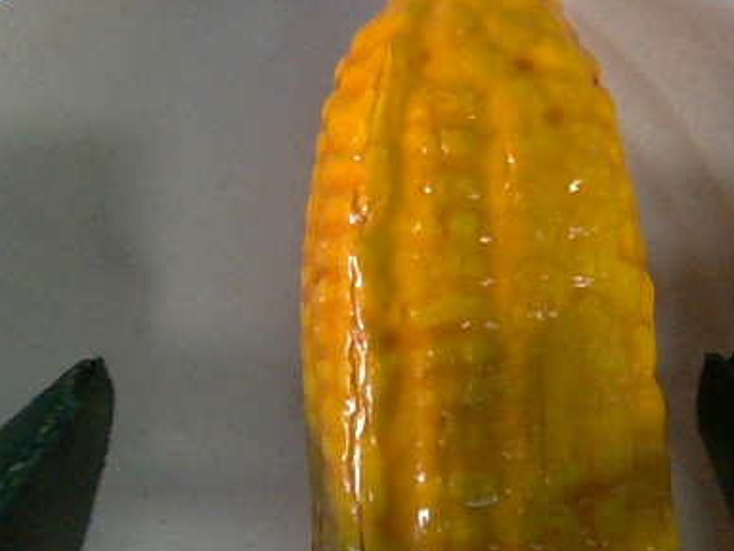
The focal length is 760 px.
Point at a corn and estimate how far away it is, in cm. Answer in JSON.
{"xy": [482, 310], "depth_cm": 8.0}
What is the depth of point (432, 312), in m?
0.080
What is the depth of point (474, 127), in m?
0.086
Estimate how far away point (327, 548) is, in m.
0.083
